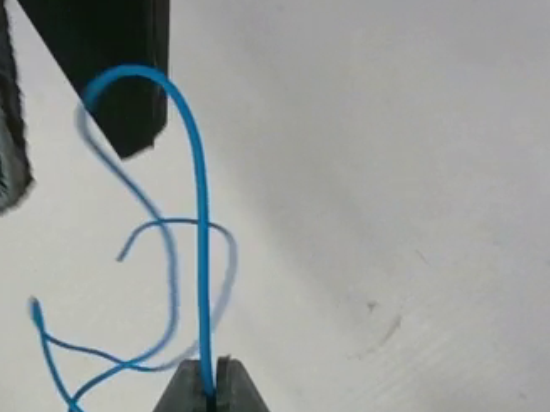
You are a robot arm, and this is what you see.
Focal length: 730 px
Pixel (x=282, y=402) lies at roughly 39.3 centimeters from the camera.
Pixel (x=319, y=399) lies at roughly 38.7 centimeters from the camera.
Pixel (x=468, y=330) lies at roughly 37.4 centimeters from the camera.
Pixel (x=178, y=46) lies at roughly 46.9 centimeters from the camera.
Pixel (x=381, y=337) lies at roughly 38.6 centimeters from the camera.
